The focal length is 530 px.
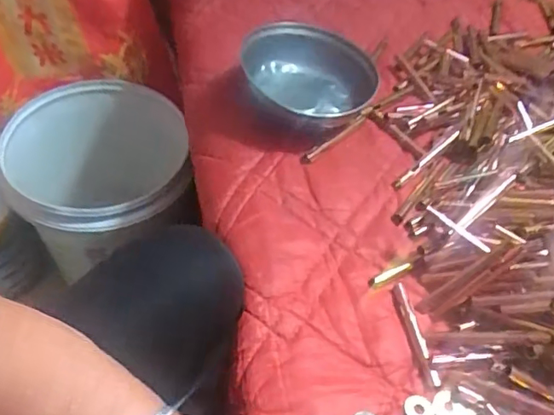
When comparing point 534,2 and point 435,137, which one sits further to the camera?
point 534,2

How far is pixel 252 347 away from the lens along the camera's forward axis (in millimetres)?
397

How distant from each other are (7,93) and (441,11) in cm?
66.2

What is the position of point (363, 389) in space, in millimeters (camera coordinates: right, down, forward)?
(64, 134, 380)

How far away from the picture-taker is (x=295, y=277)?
0.437 meters

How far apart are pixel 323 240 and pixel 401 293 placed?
8.4cm

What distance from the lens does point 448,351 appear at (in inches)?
15.69

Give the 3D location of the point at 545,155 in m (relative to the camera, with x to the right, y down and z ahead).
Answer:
(0.234, -0.045, 0.464)

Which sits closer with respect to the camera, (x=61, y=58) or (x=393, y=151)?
(x=393, y=151)

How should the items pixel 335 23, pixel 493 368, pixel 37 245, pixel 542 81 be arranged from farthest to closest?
pixel 37 245, pixel 335 23, pixel 542 81, pixel 493 368

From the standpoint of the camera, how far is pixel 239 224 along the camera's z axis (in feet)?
1.563

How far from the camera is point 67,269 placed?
845mm

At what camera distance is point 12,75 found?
0.866 m

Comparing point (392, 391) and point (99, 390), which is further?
point (392, 391)

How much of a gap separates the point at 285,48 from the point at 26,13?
476 mm

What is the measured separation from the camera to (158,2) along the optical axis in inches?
43.27

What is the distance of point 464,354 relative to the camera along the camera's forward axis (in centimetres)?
39.5

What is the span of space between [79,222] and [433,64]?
0.481 meters

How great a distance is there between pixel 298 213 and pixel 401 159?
13.0 cm

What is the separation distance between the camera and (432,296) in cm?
43.0

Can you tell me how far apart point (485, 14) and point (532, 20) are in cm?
6.0

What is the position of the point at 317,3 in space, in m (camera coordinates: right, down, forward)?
(0.051, -0.253, 0.686)

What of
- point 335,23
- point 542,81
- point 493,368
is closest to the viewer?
point 493,368
